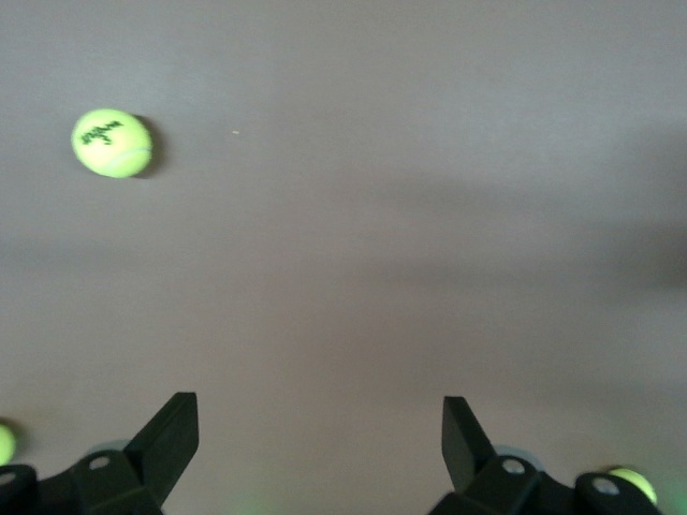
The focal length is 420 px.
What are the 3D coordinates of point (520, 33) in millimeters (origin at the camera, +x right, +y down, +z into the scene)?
(199, -263, 475)

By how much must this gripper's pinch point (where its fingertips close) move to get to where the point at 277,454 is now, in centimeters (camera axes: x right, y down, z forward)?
(-8.9, 21.4, 43.0)

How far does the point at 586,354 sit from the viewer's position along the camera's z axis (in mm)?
609

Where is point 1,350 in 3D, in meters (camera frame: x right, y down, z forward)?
(-0.424, 0.108, 0.507)

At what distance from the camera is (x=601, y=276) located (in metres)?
0.576

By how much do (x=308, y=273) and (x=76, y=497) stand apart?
433mm

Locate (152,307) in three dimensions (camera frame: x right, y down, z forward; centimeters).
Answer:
(-24.1, 5.6, 51.4)

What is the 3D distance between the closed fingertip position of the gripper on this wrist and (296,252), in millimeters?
363

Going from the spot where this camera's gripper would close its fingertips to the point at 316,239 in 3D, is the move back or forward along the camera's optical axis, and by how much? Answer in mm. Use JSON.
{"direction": "forward", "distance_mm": 350}

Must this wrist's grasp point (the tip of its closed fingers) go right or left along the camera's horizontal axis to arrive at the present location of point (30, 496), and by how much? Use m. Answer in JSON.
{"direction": "left", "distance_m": 0.063}

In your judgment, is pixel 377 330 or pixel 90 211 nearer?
pixel 90 211

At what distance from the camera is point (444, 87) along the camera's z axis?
18.96 inches

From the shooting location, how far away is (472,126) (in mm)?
498

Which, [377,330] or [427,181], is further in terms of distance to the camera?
[377,330]

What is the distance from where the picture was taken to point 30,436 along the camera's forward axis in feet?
1.781

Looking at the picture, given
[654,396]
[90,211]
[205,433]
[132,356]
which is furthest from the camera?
[654,396]

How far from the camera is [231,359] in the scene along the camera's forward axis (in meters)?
0.546

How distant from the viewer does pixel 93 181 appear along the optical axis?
466mm

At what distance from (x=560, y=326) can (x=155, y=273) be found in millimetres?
551

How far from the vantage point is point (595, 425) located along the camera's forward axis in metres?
0.649

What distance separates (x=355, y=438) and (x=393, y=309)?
0.674ft

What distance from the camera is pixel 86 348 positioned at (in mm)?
518

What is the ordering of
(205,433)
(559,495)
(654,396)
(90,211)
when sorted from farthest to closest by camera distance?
1. (654,396)
2. (205,433)
3. (90,211)
4. (559,495)

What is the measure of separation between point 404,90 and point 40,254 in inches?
18.27

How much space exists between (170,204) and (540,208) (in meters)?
0.460

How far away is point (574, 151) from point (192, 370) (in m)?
0.566

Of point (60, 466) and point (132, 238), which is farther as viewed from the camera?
point (60, 466)
